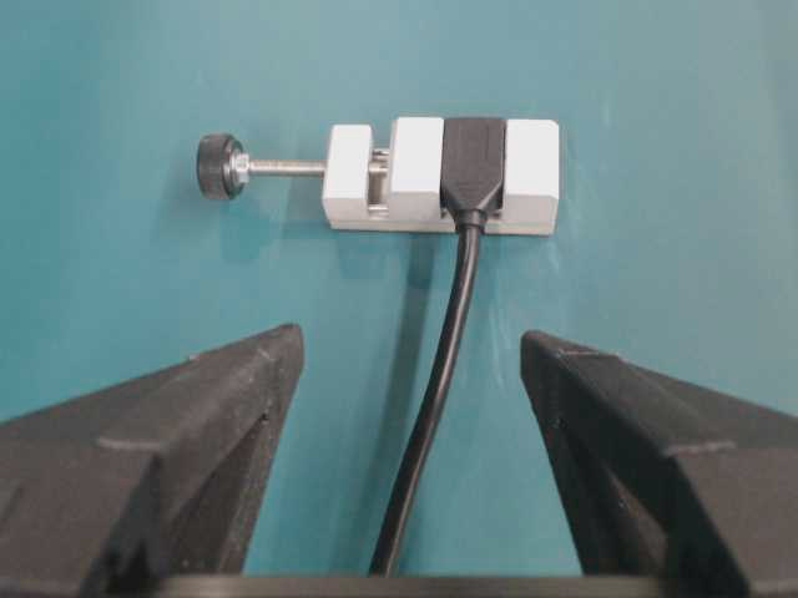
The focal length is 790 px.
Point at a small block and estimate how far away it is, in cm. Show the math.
Position in the image: (417, 137)
Endpoints: (412, 221), (415, 117)
Size in the image = sqrt((415 - 412)^2 + (221 - 117)^2) = 104 px
Physical size: about 2.9 cm
Distance = focal length * physical size / size in the image = 790 * 2.9 / 104 = 22.0 cm
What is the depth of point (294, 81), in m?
0.263
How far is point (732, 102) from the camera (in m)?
0.243
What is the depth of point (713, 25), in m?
0.257
